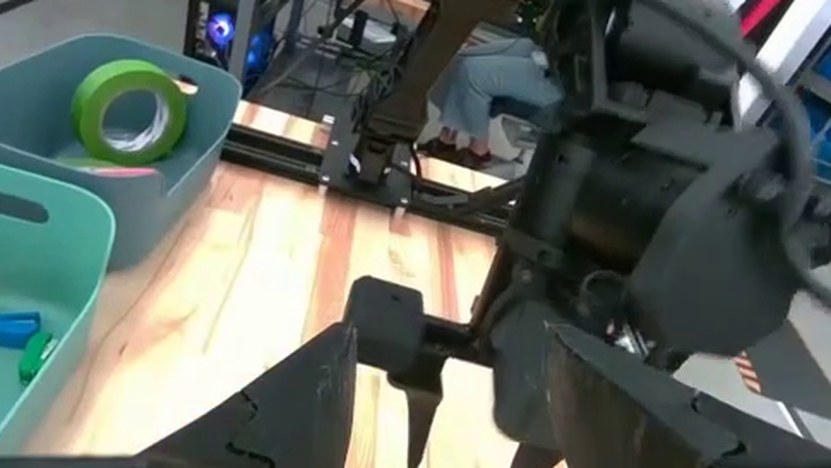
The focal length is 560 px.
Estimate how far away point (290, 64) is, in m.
2.681
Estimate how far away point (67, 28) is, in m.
2.644
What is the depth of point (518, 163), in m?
2.607
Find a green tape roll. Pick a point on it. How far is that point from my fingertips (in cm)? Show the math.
Where the fingertips would meet: pixel (454, 345), depth: about 11.0 cm
Green tape roll: pixel (122, 78), depth: about 57.3 cm
Forward = object depth - fingertip depth = 57.3 - 11.0 = 46.3 cm
Right of the fingertips: about -30.2 cm
Down from the fingertips: about -19.7 cm
Straight-line distance = sqrt(forward^2 + right^2 + down^2) = sqrt(46.3^2 + (-30.2)^2 + (-19.7)^2) = 58.7 cm
